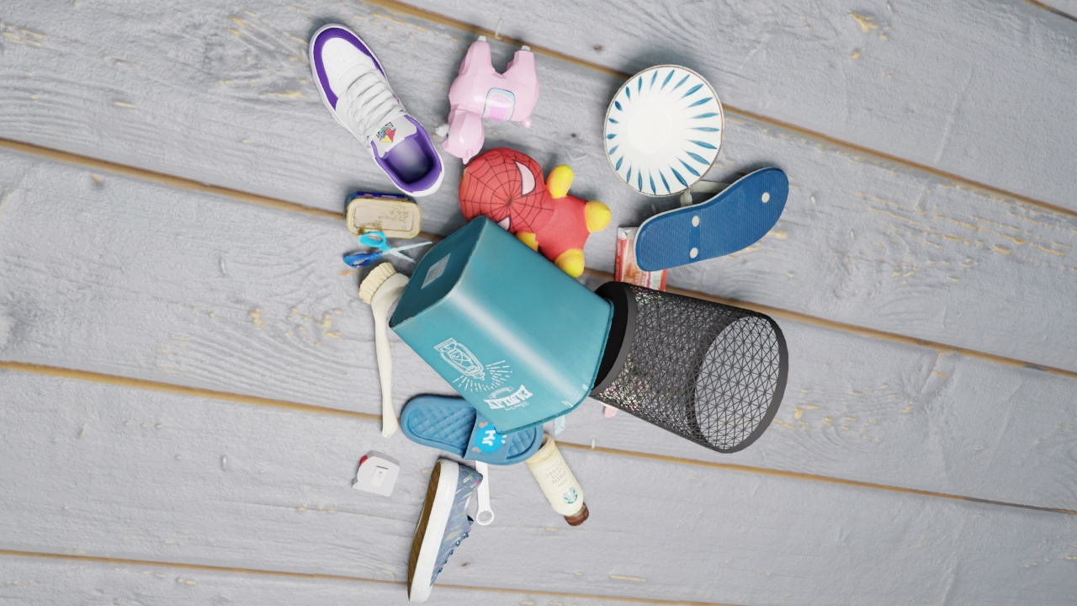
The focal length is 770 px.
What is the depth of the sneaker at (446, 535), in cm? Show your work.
Opposite edges: (461, 463), (421, 602)
Physical size across the view ≈ 22.2 cm
Size in pixels = √((461 − 421)² + (602 − 463)²) = 145 px
Distance = focal length × physical size / size in pixels = 770 × 22.2 / 145 = 117.9 cm
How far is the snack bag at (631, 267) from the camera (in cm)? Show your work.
Opposite edges: (637, 228), (637, 285)
Physical size across the view ≈ 8.7 cm
Size in pixels = 285 − 228 = 57 px
Distance = focal length × physical size / size in pixels = 770 × 8.7 / 57 = 117.5 cm
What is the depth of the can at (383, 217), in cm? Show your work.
Opposite edges: (345, 212), (421, 219)
Physical size across the view ≈ 10.2 cm
Size in pixels = √((421 − 345)² + (219 − 212)²) = 76 px
Distance = focal length × physical size / size in pixels = 770 × 10.2 / 76 = 103.3 cm
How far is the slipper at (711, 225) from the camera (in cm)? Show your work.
Opposite edges: (635, 259), (789, 191)
Physical size across the view ≈ 24.9 cm
Size in pixels = √((789 − 635)² + (259 − 191)²) = 168 px
Distance = focal length × physical size / size in pixels = 770 × 24.9 / 168 = 114.1 cm
